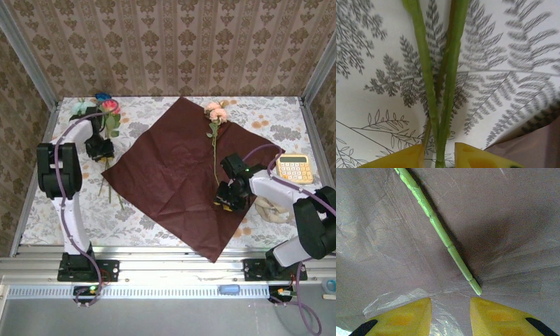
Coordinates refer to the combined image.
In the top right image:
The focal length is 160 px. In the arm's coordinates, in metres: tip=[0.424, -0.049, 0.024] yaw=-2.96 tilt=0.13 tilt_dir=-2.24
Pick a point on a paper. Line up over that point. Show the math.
Paper: pixel (543, 150)
Going straight down, the gripper lands at: (437, 146)
Offset right in the picture: about 0.067 m
Offset up in the picture: about -0.004 m
Picture right, in the arm's axes = (cos(yaw), sin(yaw)) = (cos(-2.96), sin(-2.96)) = (-0.984, -0.181)
Picture up, in the arm's axes = (-sin(yaw), cos(yaw)) = (0.181, -0.984)
Move = offset right * picture right + offset up * picture up = 0.067 * (-0.984, -0.181) + (-0.004) * (0.181, -0.984) = (-0.067, -0.008) m
New position = tip + move = (0.424, -0.049) + (-0.067, -0.008) = (0.357, -0.057) m
Length of the move = sqrt((-0.067)^2 + (-0.008)^2) = 0.067 m
Lined up before the move (within 0.02 m)? 0.067 >= 0.02, so no
